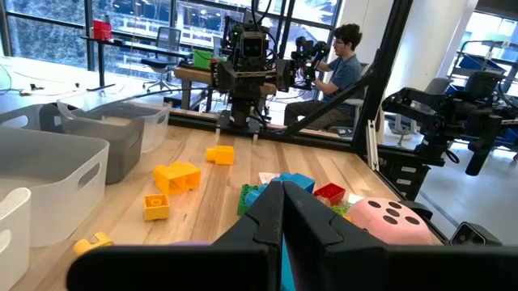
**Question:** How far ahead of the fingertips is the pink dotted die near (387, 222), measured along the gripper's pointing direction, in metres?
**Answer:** 0.166 metres

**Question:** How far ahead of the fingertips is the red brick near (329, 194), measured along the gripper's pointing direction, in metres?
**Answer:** 0.316 metres

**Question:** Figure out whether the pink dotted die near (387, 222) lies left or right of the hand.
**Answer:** Right

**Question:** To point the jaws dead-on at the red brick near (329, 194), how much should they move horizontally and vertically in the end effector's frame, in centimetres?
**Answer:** Right 11.2 centimetres, down 18.3 centimetres

